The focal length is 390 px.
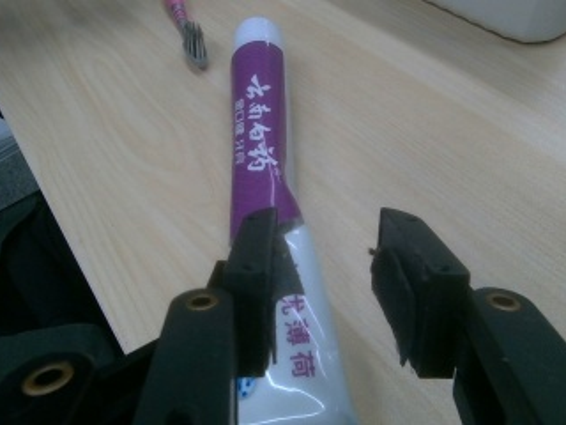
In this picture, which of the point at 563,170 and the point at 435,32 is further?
the point at 435,32

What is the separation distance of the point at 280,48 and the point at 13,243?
25.2 centimetres

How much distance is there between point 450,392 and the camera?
0.420 ft

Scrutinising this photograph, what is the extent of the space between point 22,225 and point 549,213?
1.157 feet

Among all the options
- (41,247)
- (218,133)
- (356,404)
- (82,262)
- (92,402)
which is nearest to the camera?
(92,402)

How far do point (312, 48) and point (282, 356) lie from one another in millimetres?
187

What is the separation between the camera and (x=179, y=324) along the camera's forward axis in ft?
0.207

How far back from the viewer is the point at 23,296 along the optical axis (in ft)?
0.886

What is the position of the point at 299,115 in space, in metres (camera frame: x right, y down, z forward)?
(0.009, -0.052, 0.207)

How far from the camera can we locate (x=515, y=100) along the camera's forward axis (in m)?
0.190

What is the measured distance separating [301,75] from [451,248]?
0.428 feet

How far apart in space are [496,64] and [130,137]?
206 mm

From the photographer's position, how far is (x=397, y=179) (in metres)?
0.176

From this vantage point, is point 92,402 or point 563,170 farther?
point 563,170

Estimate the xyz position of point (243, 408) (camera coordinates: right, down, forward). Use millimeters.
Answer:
(-11, 52, 102)

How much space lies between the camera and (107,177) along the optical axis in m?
0.204

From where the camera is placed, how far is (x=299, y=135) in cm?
19.9

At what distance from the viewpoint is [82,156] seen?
216mm

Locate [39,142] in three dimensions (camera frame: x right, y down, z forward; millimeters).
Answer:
(-142, -41, 228)

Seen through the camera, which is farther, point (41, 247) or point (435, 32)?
point (41, 247)

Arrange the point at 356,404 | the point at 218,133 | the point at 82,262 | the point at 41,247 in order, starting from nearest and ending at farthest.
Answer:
1. the point at 356,404
2. the point at 82,262
3. the point at 218,133
4. the point at 41,247

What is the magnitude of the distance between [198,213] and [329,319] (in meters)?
0.087

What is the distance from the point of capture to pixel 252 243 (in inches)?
3.33
